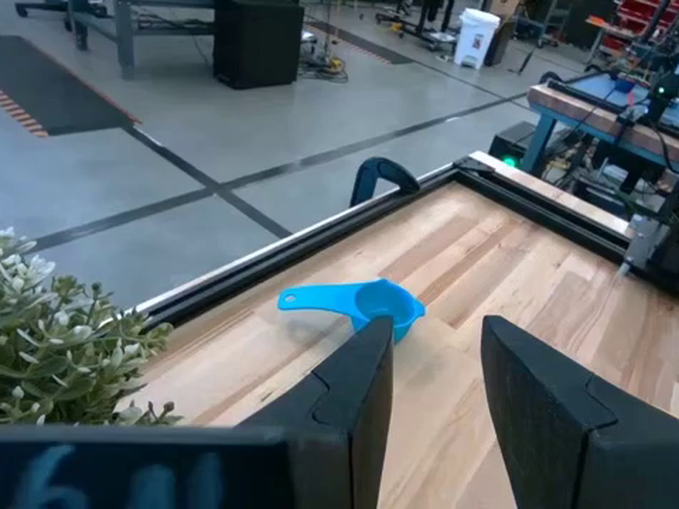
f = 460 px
After mirroring the image horizontally, which of the two has the larger x coordinate, the leafy green plant or the light blue cup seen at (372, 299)?
the leafy green plant

If a sideways scanning beam hits the light blue cup after the leafy green plant, is it travelling toward the left or right?
right

Moving straight from the camera at a steady speed, which of the light blue cup or the leafy green plant would be reached sooner?
the leafy green plant

